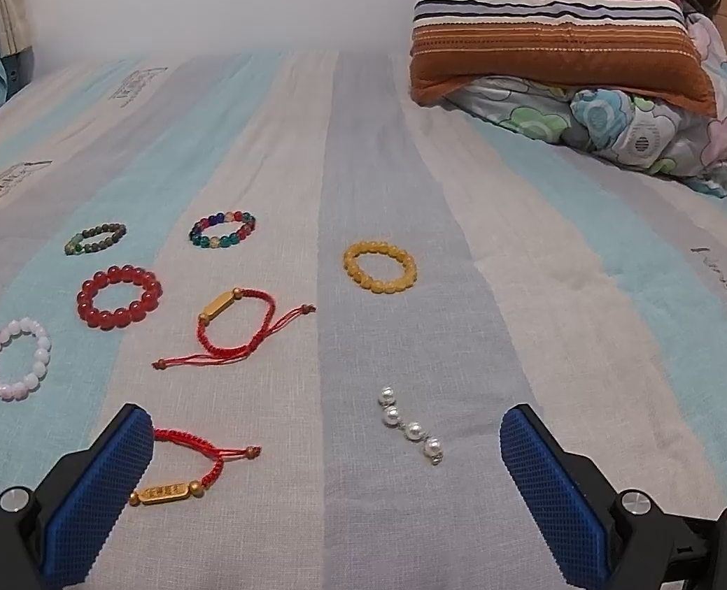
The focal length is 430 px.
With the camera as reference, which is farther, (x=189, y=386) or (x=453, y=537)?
(x=189, y=386)

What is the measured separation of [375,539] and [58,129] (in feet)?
3.137

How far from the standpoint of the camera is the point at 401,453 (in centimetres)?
24.1

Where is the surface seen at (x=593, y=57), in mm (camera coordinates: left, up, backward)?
(-438, 438, -635)

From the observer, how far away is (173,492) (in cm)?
20.0

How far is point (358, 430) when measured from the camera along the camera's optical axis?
0.820ft

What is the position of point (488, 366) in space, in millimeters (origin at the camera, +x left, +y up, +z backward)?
(-90, -51, -298)

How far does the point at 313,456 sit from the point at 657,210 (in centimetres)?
63.2

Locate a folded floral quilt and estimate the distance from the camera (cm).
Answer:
[649,126], 63.2 cm

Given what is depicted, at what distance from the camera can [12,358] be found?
24.9 cm

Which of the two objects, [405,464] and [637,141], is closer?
[405,464]

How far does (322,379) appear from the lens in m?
0.278

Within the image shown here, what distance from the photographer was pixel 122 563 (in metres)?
0.166

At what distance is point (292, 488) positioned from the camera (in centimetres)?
21.6

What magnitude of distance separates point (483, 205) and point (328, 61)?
790 mm

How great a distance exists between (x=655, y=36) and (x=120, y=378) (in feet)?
3.071

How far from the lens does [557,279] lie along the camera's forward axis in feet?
1.270

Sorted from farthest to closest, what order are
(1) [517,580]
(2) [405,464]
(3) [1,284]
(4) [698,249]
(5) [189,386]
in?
(4) [698,249] → (3) [1,284] → (5) [189,386] → (2) [405,464] → (1) [517,580]
